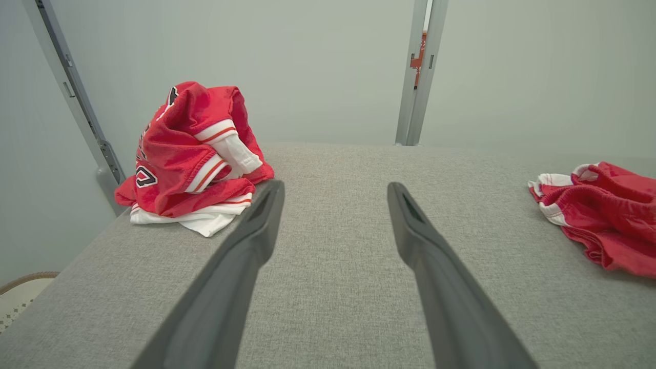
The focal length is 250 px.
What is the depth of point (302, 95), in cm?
73.4
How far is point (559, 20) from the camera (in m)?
0.601
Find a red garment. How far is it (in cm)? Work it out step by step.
Pixel: (178, 183)
Endpoints: (166, 100), (201, 207)
Size in pixels = √((201 - 166)² + (207 - 100)²) = 113 px
Actual size ≈ 12.3 cm
Distance = focal length · actual size / size in pixels = 250 · 12.3 / 113 = 27.2 cm
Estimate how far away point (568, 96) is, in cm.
69.3
